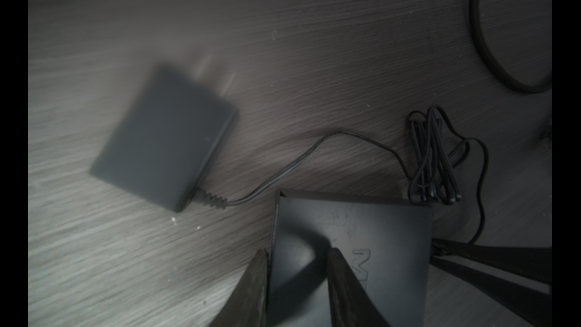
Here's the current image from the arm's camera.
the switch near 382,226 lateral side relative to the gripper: Right.
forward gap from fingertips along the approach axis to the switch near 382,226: 0.4 in.
